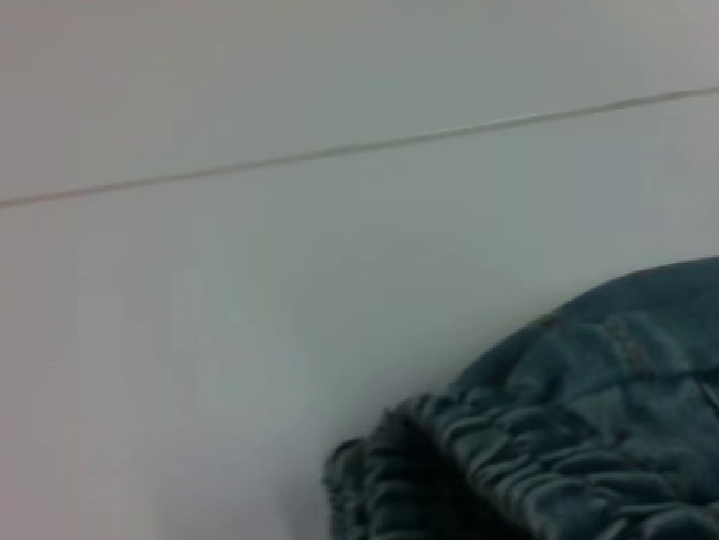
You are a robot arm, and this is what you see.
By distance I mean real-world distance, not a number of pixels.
How much is the distance from the spot at (614,69) to the spot at (593,151)? Roughly is fine. 8cm.
Which one is closer to the lens, the spot at (614,69) or the spot at (552,300), in this image? The spot at (552,300).
What's the range from the camera to the spot at (266,398)? Roughly is fine. 26cm.
The spot at (229,526) is how far from the camera? Roughly is fine. 23cm.
Estimate the camera's range to the spot at (593,151). Roughly is fine. 39cm.
Which is the closer of the two, the spot at (53,445) or the spot at (421,150)? The spot at (53,445).
How far is the spot at (229,526) away from the spot at (421,150)? Roughly is fine. 19cm.
